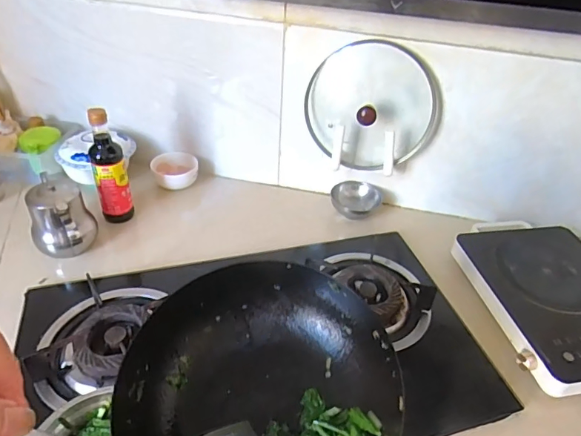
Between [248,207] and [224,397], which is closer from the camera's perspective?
[224,397]

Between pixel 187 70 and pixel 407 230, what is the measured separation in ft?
1.993

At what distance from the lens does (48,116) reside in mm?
1134

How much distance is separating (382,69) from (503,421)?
0.668 metres

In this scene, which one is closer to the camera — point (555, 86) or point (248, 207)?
point (555, 86)

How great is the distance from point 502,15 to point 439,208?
475mm

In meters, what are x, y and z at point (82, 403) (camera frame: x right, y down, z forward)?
(-0.266, 0.237, 0.576)

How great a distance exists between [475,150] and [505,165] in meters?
0.082

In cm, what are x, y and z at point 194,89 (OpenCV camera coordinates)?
(-21.8, -29.4, 100.9)

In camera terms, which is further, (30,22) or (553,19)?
(30,22)

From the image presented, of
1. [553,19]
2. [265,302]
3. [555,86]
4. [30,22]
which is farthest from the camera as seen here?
[30,22]

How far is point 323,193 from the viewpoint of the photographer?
109.0cm

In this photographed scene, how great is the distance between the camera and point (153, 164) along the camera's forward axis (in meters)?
1.060

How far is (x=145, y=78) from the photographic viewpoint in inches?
39.72

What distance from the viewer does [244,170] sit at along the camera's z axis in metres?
1.111

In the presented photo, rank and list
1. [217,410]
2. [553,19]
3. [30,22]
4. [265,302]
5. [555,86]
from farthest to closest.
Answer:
[30,22] > [555,86] > [553,19] > [265,302] > [217,410]

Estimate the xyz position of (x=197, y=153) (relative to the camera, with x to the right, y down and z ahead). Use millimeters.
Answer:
(-232, -163, 1109)

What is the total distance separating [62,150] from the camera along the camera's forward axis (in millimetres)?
1015

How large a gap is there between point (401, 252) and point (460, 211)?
9.37 inches

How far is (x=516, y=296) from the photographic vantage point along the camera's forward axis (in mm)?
757

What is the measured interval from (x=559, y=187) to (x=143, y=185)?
975 mm

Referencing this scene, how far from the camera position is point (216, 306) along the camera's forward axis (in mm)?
519

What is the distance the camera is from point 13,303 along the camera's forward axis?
771 mm
